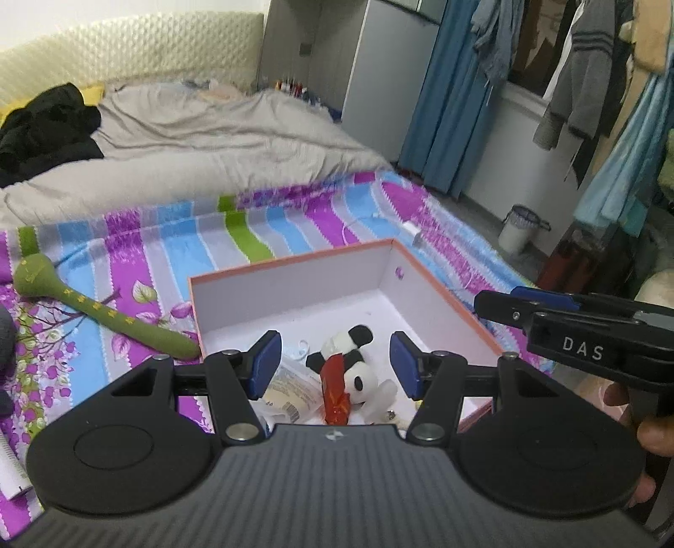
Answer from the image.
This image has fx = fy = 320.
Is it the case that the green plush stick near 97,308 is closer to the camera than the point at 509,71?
yes

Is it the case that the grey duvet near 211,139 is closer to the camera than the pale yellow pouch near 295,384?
no

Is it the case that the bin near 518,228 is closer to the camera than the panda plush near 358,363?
no

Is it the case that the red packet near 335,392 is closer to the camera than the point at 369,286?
yes

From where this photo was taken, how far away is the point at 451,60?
About 183.3 centimetres from the camera.

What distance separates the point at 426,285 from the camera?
Depth: 47.5 centimetres.

